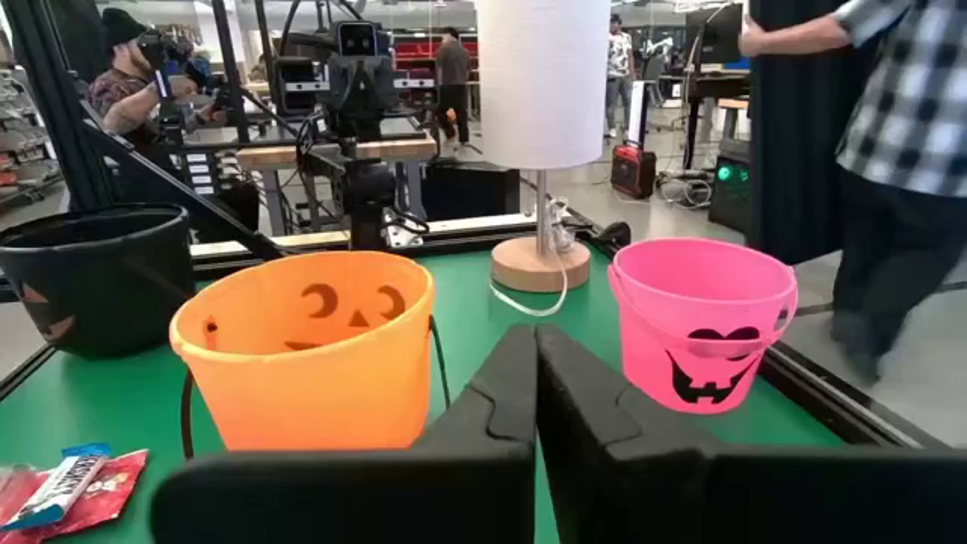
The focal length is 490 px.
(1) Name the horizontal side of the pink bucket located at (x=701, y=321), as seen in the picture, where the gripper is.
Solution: left
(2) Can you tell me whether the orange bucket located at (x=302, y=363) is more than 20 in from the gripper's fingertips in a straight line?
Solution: nope
